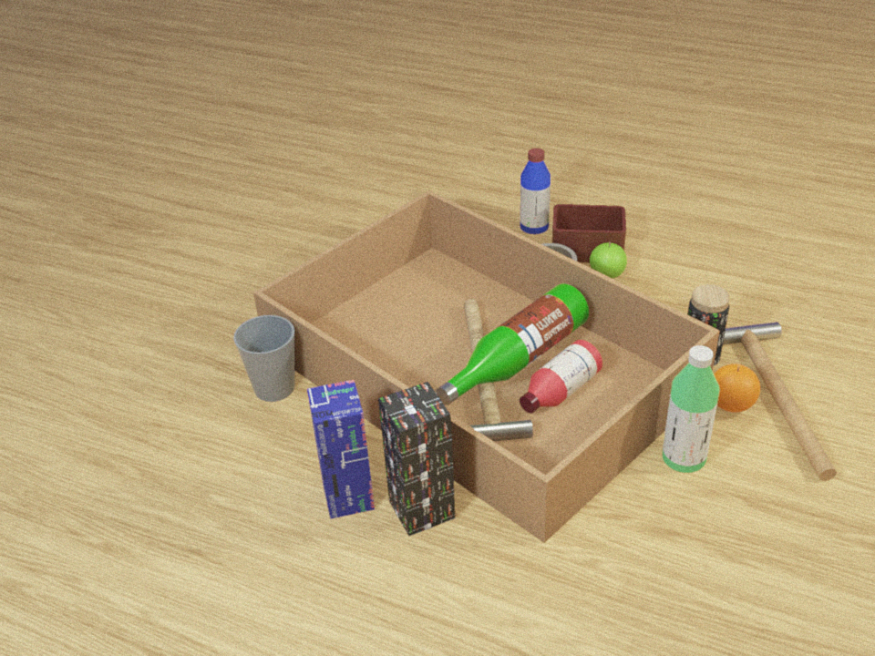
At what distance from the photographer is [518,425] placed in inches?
58.72

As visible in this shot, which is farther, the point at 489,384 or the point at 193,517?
the point at 489,384

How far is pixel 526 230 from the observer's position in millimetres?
1923

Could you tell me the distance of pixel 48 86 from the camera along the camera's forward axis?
2498 mm

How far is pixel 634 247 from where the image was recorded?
187.5 centimetres

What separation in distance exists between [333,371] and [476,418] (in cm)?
23.0

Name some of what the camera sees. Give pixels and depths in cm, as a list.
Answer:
- hammer [488, 391]: 155.2 cm

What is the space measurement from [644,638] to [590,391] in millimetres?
439

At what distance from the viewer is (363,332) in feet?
5.620

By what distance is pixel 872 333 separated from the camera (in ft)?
5.452

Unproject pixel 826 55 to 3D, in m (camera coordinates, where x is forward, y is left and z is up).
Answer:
(2.458, -0.940, 0.660)

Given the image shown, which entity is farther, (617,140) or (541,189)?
(617,140)

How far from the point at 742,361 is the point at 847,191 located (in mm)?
580

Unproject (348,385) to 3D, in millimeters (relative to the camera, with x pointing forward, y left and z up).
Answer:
(1337, 117, -76)

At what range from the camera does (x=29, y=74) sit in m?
2.555

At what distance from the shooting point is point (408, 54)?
255.7 cm

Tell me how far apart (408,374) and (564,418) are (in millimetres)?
263
